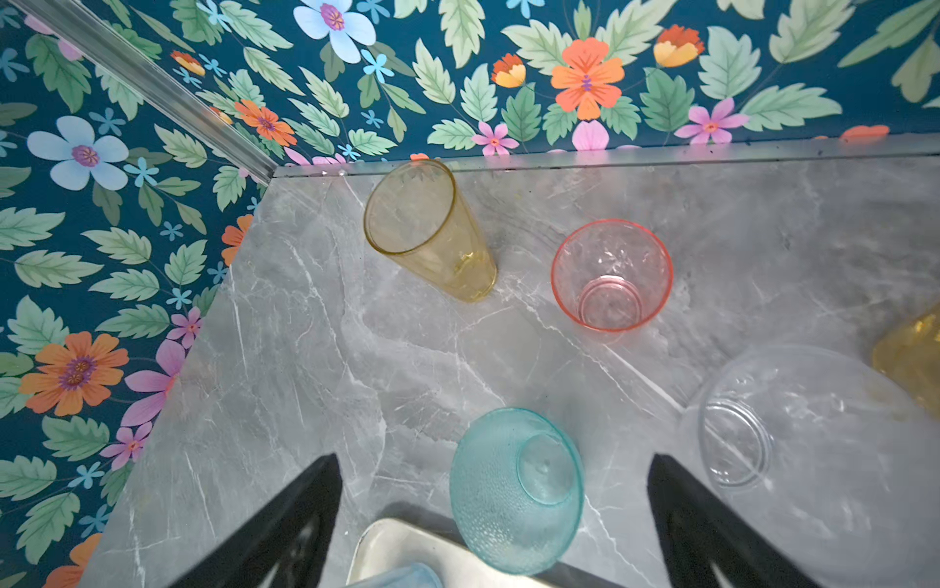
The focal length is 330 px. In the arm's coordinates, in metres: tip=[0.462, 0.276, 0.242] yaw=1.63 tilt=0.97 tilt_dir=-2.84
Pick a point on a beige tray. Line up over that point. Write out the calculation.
Beige tray: at (396, 544)
Going straight down, the gripper lands at: (553, 465)
Offset right in the picture ≈ -0.171 m
Offset up in the picture ≈ -0.063 m
Picture right, in the arm's axes = (cos(yaw), sin(yaw)) = (cos(1.63), sin(1.63)) = (-0.059, 0.998)
Picture up, in the arm's axes = (-sin(yaw), cos(yaw)) = (-0.998, -0.059)
Move = offset right × picture right + offset up × picture up = -0.171 × (-0.059, 0.998) + (-0.063) × (-0.998, -0.059) = (0.073, -0.167) m
Goal = tip + move = (0.462, 0.276) + (0.073, -0.167) = (0.535, 0.109) m
Length of the move = √(0.073² + (-0.167)²) = 0.182 m
Lined up before moving (within 0.02 m)? 0.182 ≥ 0.02, so no
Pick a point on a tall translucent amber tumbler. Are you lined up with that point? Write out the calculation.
Tall translucent amber tumbler: at (448, 239)
Going straight down, the gripper lands at: (553, 465)
Offset right in the picture ≈ -0.065 m
Offset up in the picture ≈ 0.147 m
Picture right, in the arm's axes = (cos(yaw), sin(yaw)) = (cos(1.63), sin(1.63)) = (-0.059, 0.998)
Picture up, in the arm's axes = (-sin(yaw), cos(yaw)) = (-0.998, -0.059)
Move = offset right × picture right + offset up × picture up = -0.065 × (-0.059, 0.998) + 0.147 × (-0.998, -0.059) = (-0.143, -0.074) m
Goal = tip + move = (0.462, 0.276) + (-0.143, -0.074) = (0.319, 0.202) m
Length of the move = √((-0.143)² + (-0.074)²) = 0.161 m
Lined up (within 0.02 m)? 0.161 ≥ 0.02, so no
